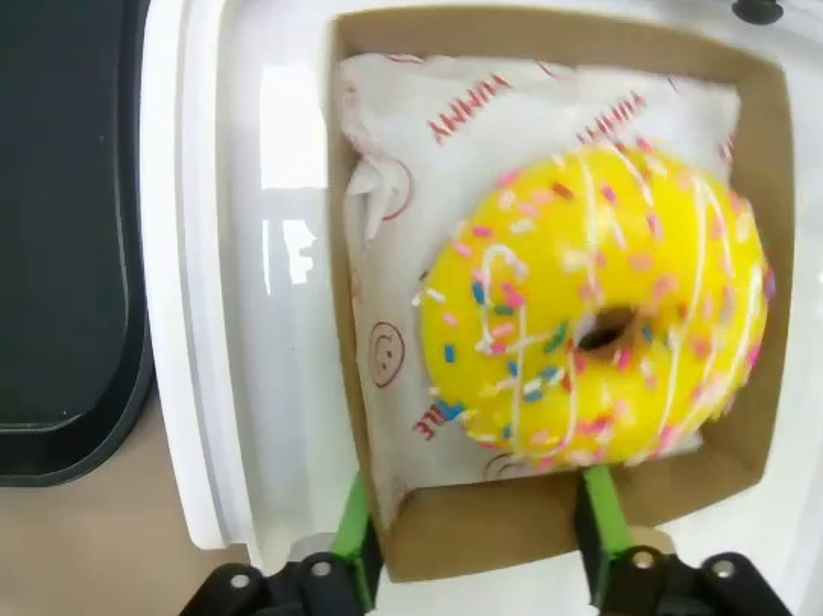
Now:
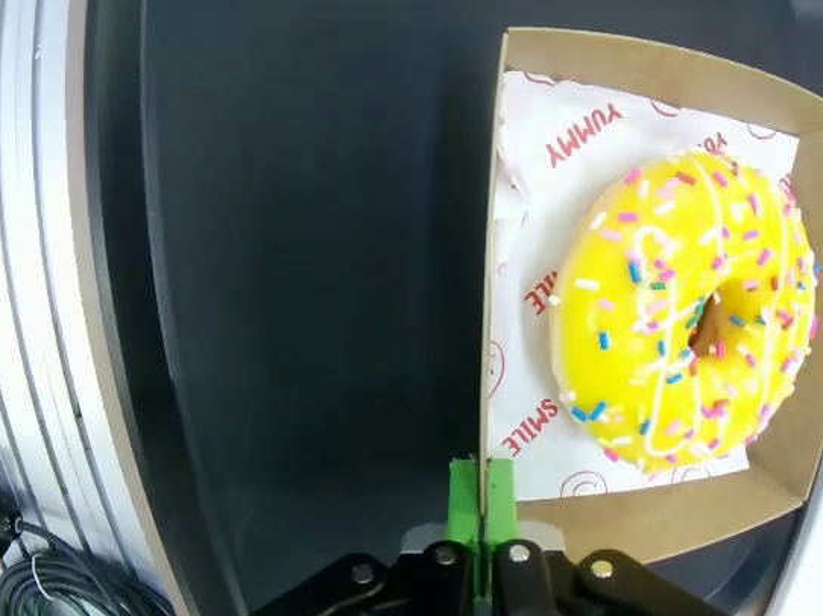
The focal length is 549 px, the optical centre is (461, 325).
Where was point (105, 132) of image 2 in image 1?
out of view
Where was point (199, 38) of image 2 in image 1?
out of view
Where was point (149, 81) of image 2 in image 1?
out of view
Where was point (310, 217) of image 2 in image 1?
out of view
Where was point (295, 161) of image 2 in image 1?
out of view
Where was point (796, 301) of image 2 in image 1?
moved
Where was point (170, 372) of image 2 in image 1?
out of view
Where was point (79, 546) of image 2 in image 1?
out of view
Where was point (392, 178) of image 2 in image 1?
out of view
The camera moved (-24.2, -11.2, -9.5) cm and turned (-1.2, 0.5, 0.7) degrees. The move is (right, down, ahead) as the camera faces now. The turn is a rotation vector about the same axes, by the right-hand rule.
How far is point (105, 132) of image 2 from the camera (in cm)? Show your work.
Same point in image 1: out of view, so can't triangulate
Depth by eye ≈ 12.8 cm
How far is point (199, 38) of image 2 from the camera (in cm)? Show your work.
Same point in image 1: out of view, so can't triangulate
Depth by eye ≈ 13.4 cm
